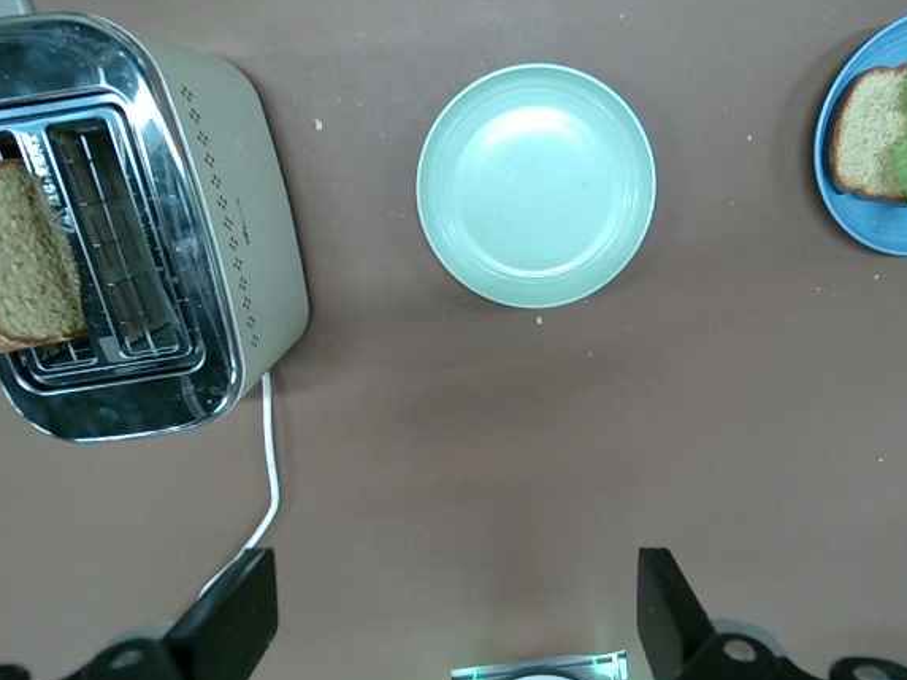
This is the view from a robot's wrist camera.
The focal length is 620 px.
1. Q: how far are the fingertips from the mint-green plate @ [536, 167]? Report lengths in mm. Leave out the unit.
410
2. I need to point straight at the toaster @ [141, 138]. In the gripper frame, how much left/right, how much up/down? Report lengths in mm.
left 190, up 152
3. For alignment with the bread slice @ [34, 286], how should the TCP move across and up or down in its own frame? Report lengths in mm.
left 262, up 70
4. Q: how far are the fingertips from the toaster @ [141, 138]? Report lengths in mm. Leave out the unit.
309
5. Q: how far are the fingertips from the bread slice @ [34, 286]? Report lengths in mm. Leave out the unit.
336
